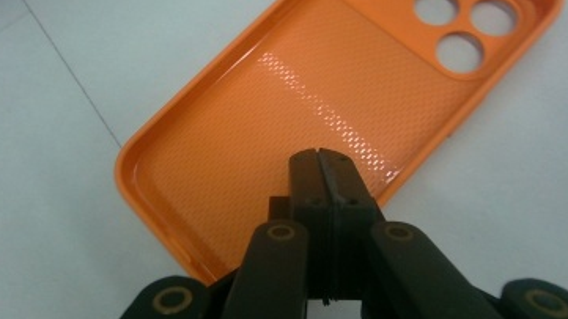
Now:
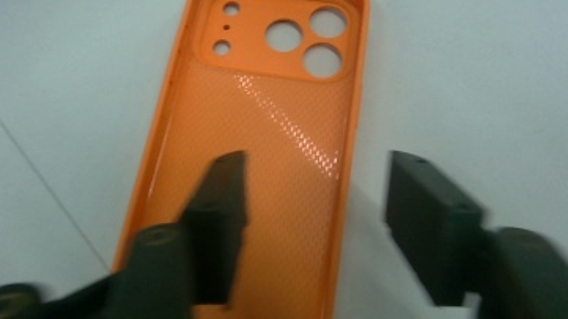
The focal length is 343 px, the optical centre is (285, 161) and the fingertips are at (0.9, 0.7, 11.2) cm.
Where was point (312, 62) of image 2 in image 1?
[447, 48]
